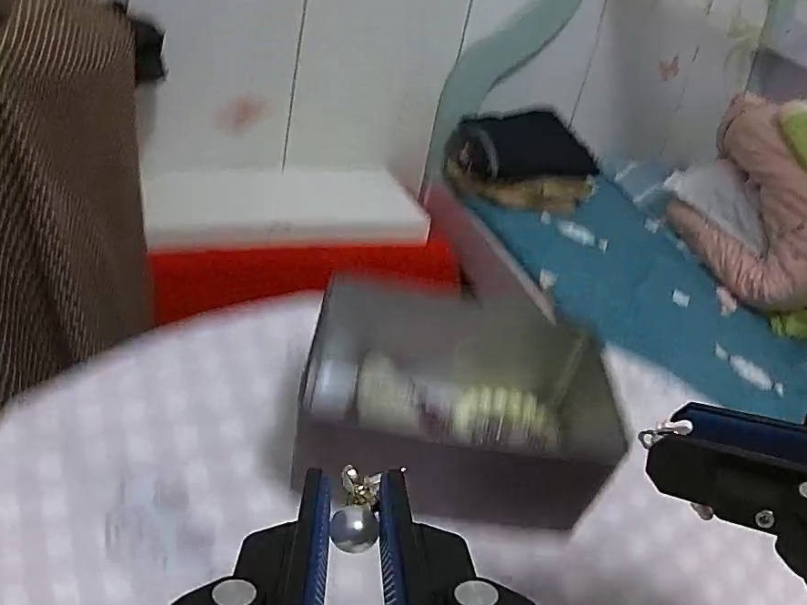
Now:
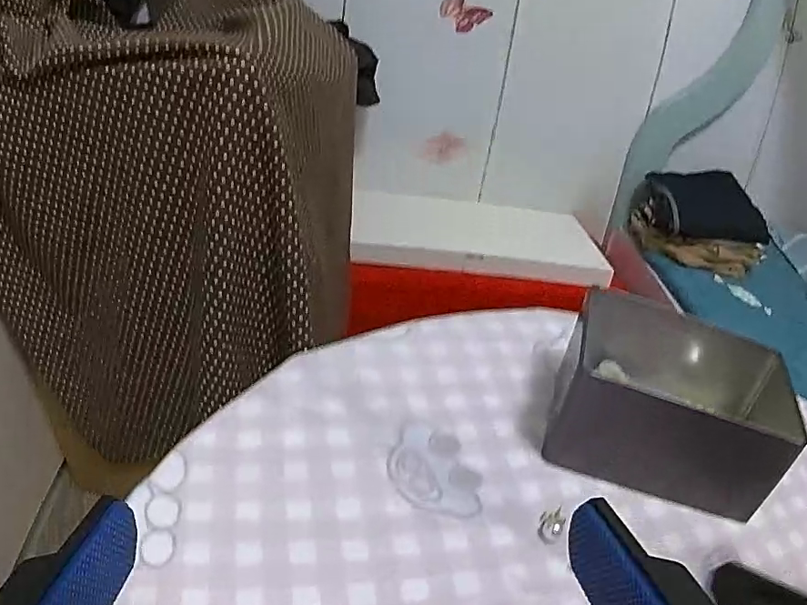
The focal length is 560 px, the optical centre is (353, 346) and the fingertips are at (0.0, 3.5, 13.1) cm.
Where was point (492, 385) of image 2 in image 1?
[233, 408]
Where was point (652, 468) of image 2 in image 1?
[433, 493]
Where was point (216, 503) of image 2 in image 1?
out of view
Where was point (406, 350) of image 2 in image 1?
[133, 379]
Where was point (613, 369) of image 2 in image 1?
[380, 368]
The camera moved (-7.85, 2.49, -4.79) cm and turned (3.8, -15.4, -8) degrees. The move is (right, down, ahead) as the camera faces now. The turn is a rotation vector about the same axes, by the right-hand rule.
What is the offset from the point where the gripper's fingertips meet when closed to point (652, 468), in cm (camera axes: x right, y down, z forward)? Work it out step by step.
Match in image 1: (433, 493)
Lens distortion: too large to triangulate
Estimated depth ≈ 26.9 cm
Right of the camera ≈ 16.3 cm
Down from the camera ≈ 6.7 cm
From the fingertips = (right, down, depth) − fingertips = (16.3, 6.7, 26.9) − (0.0, 3.5, 13.1) = (16.3, 3.2, 13.8) cm
Would the fingertips close on that exact spot? no
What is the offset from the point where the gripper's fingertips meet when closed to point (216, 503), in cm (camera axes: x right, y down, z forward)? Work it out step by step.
Match in image 1: out of view, so can't triangulate
Estimated depth ≈ 26.2 cm
Right of the camera ≈ -6.7 cm
Down from the camera ≈ 7.7 cm
From the fingertips = (right, down, depth) − fingertips = (-6.7, 7.7, 26.2) − (0.0, 3.5, 13.1) = (-6.7, 4.2, 13.1) cm
Would the fingertips close on that exact spot? no
